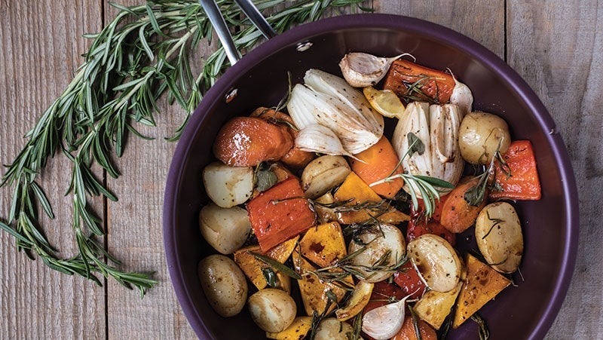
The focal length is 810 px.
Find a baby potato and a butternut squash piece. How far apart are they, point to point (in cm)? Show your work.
Baby potato: at (500, 237), depth: about 52.7 cm
Butternut squash piece: at (365, 198), depth: about 53.5 cm
Difference across the image: about 9.1 cm
Depth difference = 53.5 - 52.7 = 0.8 cm
Distance = sqrt(difference across the image^2 + depth difference^2) = sqrt(9.1^2 + 0.8^2) = 9.1 cm
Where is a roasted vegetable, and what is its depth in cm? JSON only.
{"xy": [335, 110], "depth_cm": 52.6}
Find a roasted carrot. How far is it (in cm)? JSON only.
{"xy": [251, 142], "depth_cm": 52.5}
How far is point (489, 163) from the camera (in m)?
0.533
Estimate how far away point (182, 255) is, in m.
0.507
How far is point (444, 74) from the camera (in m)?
0.533
